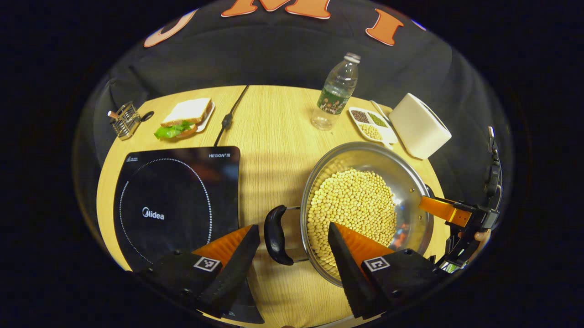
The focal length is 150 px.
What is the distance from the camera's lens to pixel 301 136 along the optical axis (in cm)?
31.7

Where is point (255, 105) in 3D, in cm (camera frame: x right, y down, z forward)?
(-9.8, -18.1, 35.5)

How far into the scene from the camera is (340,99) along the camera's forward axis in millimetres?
259

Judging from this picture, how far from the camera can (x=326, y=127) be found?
33.7 cm

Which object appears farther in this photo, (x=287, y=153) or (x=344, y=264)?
(x=287, y=153)

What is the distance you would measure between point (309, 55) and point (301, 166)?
1.341ft

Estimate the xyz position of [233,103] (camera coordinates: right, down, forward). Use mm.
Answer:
(-163, -196, 354)

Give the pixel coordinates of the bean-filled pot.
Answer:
[410, 182]

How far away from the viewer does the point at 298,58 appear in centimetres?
35.2

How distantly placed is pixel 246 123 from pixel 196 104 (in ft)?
0.505

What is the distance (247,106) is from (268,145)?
16.1cm

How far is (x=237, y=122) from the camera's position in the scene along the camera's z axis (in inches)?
12.14

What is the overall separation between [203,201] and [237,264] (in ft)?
0.379

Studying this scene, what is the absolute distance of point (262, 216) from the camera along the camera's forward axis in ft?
0.689

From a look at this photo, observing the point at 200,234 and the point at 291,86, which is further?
the point at 291,86

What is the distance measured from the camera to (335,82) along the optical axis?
232mm

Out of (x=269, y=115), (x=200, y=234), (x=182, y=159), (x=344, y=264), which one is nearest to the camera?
(x=344, y=264)

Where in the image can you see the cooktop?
(175, 202)

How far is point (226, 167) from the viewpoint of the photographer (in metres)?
0.189
